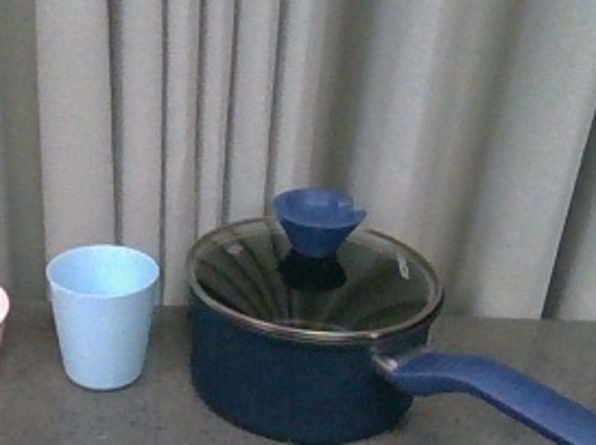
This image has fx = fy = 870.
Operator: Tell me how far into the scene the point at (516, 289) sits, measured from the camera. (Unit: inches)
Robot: The distance from the camera to the point at (516, 289) is 28.4in.
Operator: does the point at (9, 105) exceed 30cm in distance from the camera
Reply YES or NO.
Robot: YES
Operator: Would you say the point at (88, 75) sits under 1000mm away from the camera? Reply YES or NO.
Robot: YES
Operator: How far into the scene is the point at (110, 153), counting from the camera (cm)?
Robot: Relative to the camera, the point at (110, 153) sits at a depth of 62.2cm.
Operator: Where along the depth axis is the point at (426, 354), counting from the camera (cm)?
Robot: The distance between the lens and the point at (426, 354) is 52.0cm.
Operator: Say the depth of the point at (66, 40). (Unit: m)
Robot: The point at (66, 40) sits 0.577m from the camera.
